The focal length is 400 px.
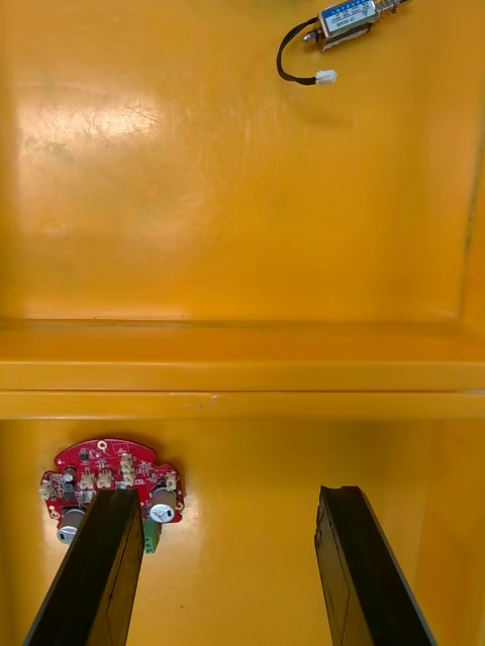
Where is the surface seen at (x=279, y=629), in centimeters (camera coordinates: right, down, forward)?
(3.6, 24.4, 30.3)

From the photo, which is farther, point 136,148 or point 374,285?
point 374,285

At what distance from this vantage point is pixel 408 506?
0.283 metres

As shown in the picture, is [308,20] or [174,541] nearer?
[308,20]

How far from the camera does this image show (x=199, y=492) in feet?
0.899

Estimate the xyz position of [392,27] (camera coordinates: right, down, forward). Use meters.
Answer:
(0.090, -0.160, 0.220)

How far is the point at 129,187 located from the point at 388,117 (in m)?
0.157

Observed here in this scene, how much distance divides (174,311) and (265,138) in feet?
0.382

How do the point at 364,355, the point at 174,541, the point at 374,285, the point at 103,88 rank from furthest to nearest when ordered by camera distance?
the point at 174,541
the point at 374,285
the point at 103,88
the point at 364,355

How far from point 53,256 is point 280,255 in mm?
138

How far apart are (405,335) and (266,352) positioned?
0.091 meters

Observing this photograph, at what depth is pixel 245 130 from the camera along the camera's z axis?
229 mm

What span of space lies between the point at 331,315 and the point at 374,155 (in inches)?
3.89

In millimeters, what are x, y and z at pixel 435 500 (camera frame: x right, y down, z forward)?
(142, 131, 274)

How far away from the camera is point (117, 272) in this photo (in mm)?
243

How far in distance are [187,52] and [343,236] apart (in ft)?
0.450

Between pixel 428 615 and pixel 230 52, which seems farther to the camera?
pixel 428 615

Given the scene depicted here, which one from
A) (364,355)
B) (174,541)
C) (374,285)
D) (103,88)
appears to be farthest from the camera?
(174,541)

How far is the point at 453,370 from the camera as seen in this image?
7.67 inches

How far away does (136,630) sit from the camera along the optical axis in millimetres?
299

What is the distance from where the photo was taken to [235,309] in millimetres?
250

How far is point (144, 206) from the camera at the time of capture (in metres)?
0.236

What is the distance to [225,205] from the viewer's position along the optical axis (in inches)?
9.34
